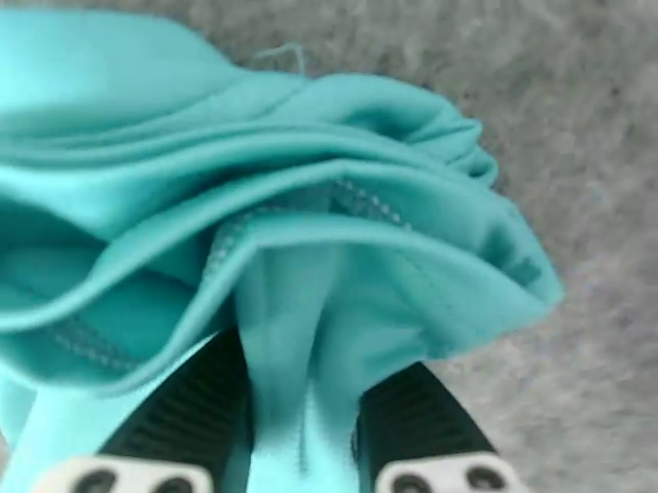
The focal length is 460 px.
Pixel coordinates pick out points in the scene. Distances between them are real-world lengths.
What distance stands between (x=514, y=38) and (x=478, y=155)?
0.03 meters

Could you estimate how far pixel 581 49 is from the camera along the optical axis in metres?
0.10

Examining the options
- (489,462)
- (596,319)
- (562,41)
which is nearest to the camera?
(489,462)

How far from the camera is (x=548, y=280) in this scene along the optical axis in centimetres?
11.6

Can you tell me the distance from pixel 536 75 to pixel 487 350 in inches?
2.87

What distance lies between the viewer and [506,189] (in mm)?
109

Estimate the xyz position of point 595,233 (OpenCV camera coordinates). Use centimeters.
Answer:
(6.4, -0.3, 11.5)

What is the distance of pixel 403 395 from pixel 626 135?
0.08 meters

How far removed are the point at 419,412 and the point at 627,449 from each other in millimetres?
93

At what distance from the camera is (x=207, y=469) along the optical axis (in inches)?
3.11

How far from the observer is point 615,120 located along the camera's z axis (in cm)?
10.4

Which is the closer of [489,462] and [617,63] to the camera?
[489,462]

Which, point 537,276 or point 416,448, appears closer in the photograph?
point 416,448

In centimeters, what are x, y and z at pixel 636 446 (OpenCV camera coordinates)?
(9.1, 6.1, 14.1)

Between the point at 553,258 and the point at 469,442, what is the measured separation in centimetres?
5.5

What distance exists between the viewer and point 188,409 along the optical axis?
0.09m

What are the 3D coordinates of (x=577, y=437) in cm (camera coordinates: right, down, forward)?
(7.2, 5.8, 14.1)

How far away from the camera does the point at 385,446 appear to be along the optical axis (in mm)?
84

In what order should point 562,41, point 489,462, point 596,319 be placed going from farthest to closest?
point 596,319
point 562,41
point 489,462

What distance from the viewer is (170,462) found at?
0.08m

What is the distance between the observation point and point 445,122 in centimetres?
10.2

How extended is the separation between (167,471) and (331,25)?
0.09 m

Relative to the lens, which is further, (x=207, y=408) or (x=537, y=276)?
(x=537, y=276)
